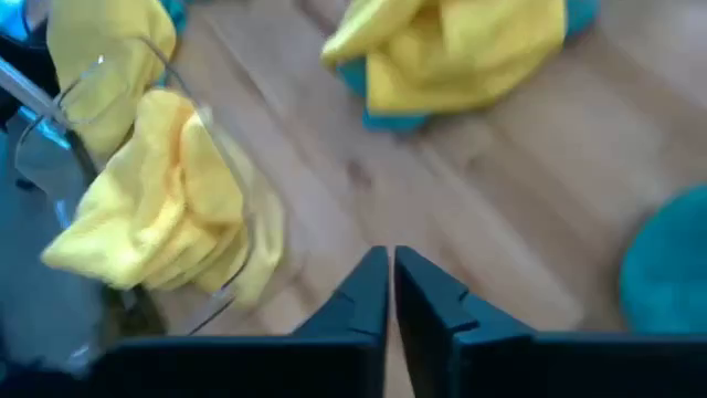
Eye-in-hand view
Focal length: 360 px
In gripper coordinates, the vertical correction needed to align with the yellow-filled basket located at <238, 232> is 8.9 centimeters down.
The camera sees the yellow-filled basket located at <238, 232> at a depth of 33.1 centimeters.
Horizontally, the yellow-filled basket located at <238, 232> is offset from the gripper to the left.
